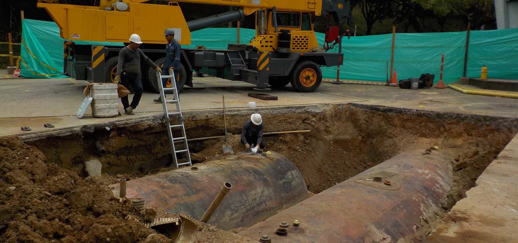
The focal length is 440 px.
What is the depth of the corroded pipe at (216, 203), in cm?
378.9
